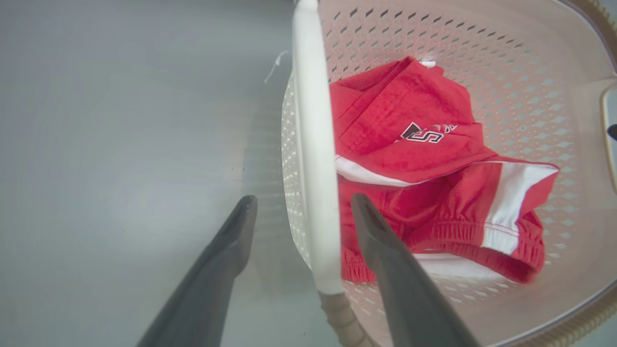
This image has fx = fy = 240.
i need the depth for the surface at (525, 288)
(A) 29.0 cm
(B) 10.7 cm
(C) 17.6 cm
(C)
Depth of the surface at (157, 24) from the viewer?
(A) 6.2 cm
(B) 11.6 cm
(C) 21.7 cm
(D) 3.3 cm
(C)
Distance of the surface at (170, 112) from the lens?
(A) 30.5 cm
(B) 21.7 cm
(B)
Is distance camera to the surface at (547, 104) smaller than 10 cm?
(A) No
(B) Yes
(A)
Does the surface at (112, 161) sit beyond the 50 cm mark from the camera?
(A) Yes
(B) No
(B)
